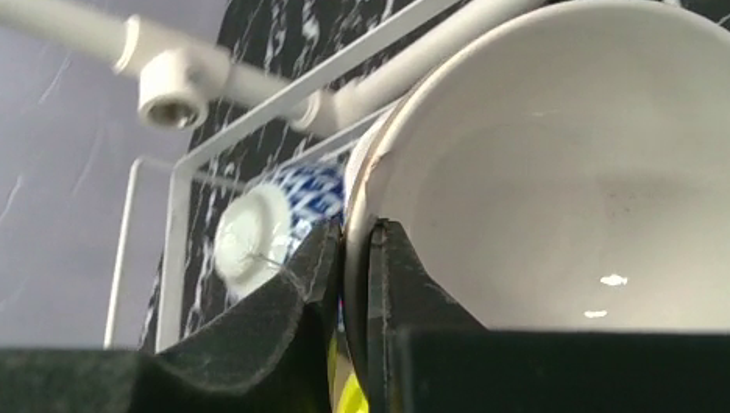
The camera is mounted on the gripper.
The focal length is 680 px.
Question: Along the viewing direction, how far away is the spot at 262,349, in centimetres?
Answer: 8.0

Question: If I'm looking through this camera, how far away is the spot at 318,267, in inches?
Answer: 4.5

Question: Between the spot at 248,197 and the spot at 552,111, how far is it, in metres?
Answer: 0.266

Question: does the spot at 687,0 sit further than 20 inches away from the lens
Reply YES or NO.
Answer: NO.

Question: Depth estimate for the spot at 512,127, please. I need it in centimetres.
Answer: 15.9

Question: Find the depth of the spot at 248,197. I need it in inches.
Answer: 15.7

